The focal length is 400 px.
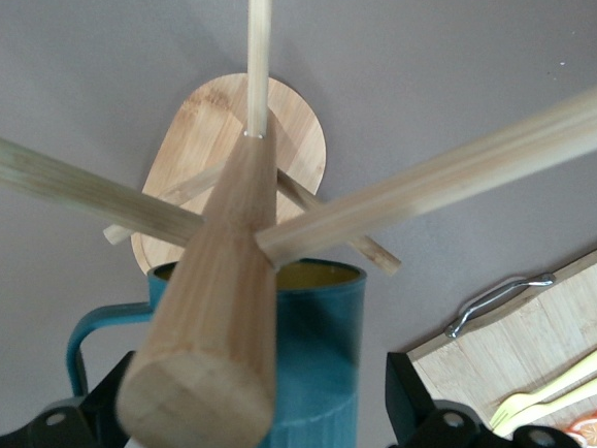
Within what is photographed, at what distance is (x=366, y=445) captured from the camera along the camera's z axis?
19.20 inches

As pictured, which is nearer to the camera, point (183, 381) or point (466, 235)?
point (183, 381)

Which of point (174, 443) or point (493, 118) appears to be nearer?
point (174, 443)

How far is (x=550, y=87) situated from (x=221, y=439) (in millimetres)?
374

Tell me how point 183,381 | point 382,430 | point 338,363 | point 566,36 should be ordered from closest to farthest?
point 183,381 → point 338,363 → point 566,36 → point 382,430

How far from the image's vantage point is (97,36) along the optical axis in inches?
11.72

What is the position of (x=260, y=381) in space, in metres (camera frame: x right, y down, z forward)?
(-0.006, 0.026, 0.067)

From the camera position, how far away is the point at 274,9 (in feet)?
0.976

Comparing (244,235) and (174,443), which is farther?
(244,235)

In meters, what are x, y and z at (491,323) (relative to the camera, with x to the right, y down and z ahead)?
(0.194, 0.100, 0.403)

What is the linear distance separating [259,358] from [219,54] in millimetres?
289

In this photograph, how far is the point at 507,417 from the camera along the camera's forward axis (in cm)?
45.2

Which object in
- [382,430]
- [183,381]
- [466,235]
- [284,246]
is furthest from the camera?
[382,430]

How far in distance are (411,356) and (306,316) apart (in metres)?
0.342

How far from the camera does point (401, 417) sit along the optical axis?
0.129 metres

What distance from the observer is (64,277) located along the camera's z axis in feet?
1.235

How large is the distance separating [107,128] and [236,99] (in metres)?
0.111

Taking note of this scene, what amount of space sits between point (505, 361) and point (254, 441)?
1.425 feet

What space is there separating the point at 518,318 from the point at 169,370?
0.422m

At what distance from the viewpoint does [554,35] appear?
0.315 metres

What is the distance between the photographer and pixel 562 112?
0.062m

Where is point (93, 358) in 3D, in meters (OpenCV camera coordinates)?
(-0.217, 0.142, 0.416)

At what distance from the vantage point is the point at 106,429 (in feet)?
0.387
